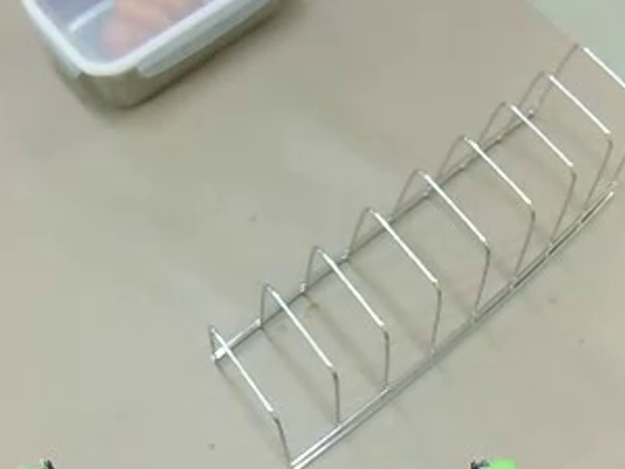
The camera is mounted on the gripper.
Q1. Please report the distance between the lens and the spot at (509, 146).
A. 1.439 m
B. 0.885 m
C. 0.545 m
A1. C. 0.545 m

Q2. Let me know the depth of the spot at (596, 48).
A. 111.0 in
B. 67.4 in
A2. B. 67.4 in

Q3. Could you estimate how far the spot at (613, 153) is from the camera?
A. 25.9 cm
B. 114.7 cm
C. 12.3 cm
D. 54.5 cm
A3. D. 54.5 cm

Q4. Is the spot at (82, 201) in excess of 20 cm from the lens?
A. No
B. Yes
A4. B. Yes

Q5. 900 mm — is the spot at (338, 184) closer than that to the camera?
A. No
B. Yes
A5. B. Yes

